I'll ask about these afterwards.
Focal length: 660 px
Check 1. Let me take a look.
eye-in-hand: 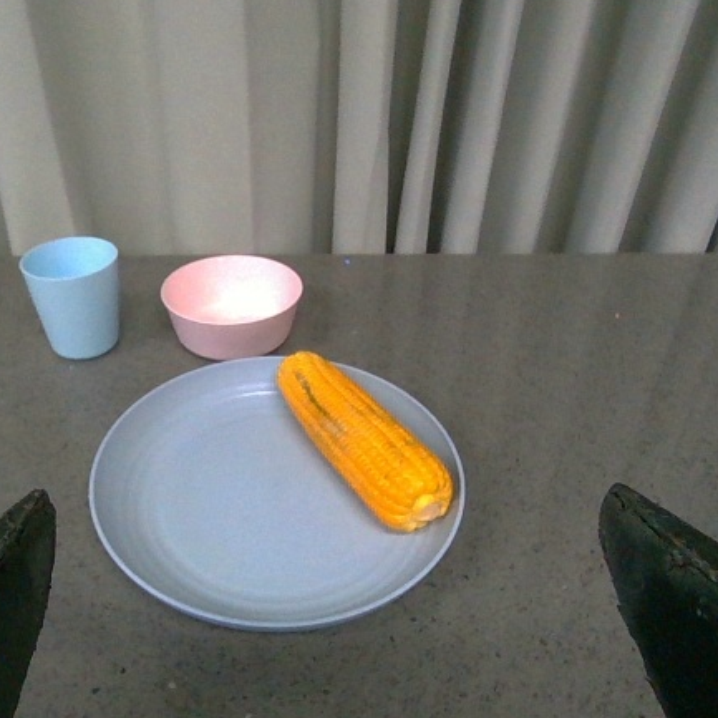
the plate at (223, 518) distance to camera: 0.401 m
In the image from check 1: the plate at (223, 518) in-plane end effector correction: left: 0.038 m, down: 0.216 m
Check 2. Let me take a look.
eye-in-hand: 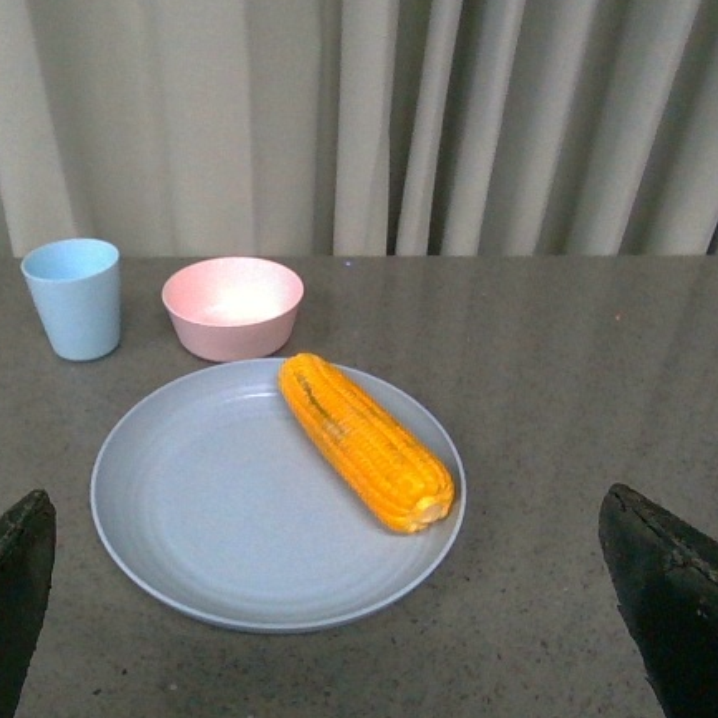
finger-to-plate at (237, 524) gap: 0.308 m
